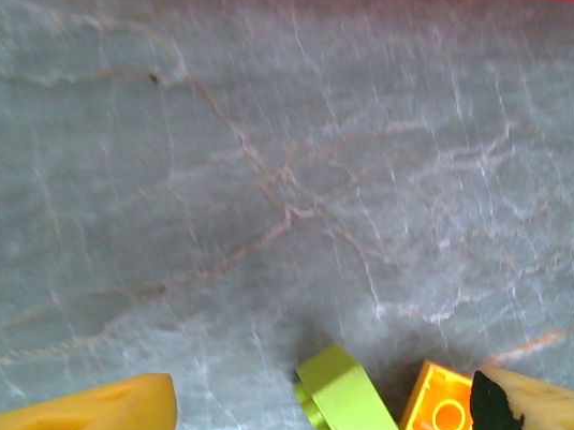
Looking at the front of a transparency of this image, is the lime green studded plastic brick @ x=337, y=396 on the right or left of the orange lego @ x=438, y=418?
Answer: Left
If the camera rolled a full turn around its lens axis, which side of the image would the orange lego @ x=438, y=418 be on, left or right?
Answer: Right
